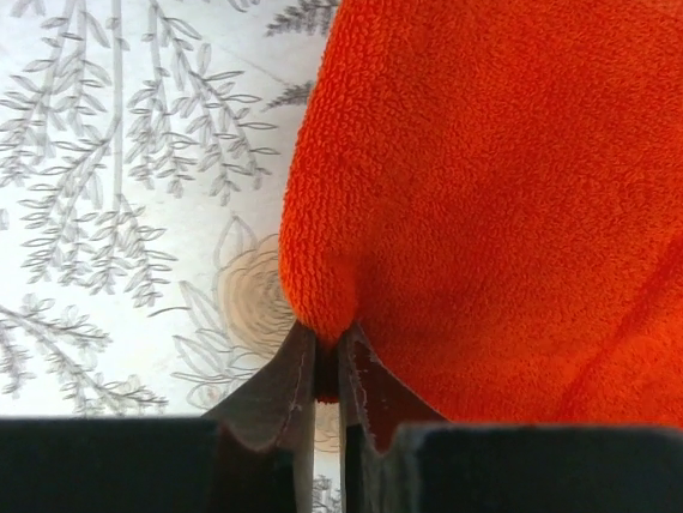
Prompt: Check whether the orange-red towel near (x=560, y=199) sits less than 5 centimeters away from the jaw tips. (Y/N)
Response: N

